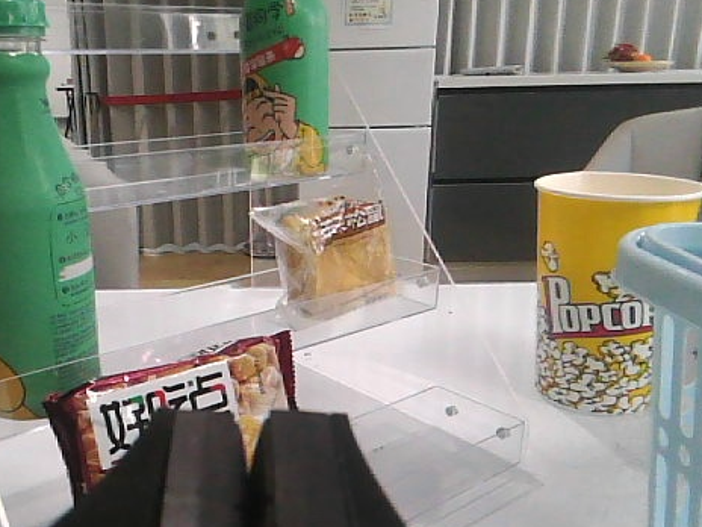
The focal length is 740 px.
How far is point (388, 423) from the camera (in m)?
0.59
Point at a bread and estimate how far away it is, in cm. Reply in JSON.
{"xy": [333, 249], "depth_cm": 49.6}
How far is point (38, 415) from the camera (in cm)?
38.0
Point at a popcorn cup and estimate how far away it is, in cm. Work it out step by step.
Pixel: (599, 293)
Edge pixels: (605, 412), (622, 173)
Span in the image = √((622 - 605)² + (412 - 173)²) = 240 px
Physical span ≈ 19.6 cm
Depth = focal length · physical span / span in the image = 740 · 19.6 / 240 = 60.4 cm
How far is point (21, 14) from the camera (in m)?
0.34
